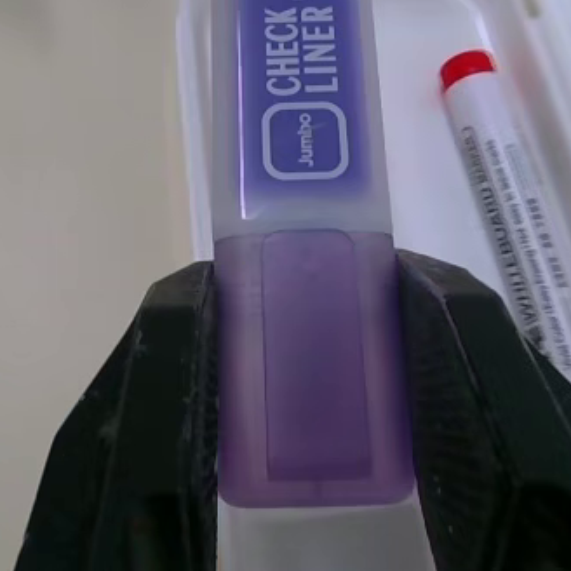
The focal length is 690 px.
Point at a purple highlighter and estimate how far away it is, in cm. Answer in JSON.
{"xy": [312, 413], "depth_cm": 8.7}
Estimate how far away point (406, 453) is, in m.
0.087
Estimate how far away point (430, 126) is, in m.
0.177
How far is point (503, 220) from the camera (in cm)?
15.7
